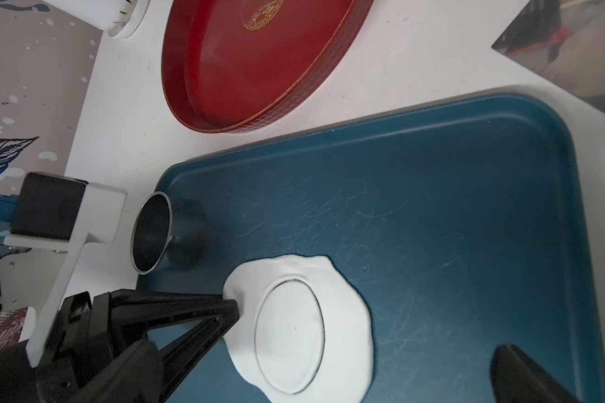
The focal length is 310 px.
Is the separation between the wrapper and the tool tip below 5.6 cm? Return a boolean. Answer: false
